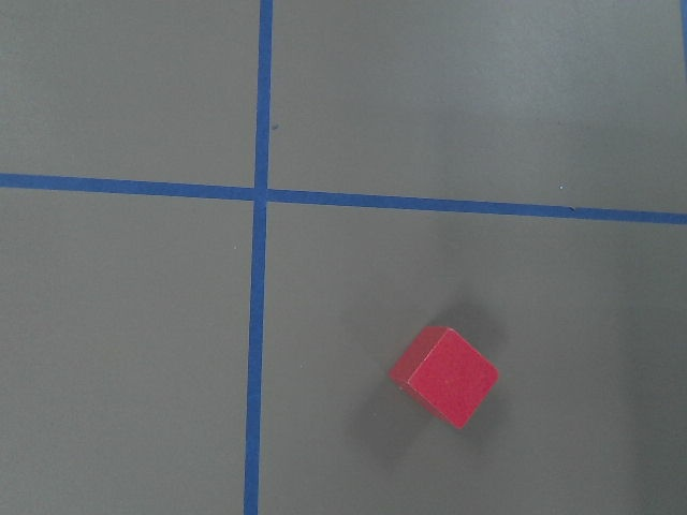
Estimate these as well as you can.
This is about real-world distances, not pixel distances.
dist the spot at [524, 212] to the spot at [209, 172]? No need to be exact. Answer: 10 inches.
What's the depth to the spot at [323, 454]? No need to be exact. Answer: 15 inches.
Which lies at a shorter distance from the camera: the spot at [414, 376] or the spot at [420, 67]? Answer: The spot at [414, 376].
Give me the depth of the spot at [524, 212]. No need to be exact. Answer: 17 inches.
I'm wondering how far the spot at [414, 376] is from the spot at [323, 454]. No need to be exact. Answer: 4 inches.
From this vantage point, how far off is the spot at [209, 172]? No need to be exact. Answer: 15 inches.
Roughly how far is the spot at [302, 475] from the spot at [155, 302] in the actual scene? No need to be exact. Answer: 7 inches.
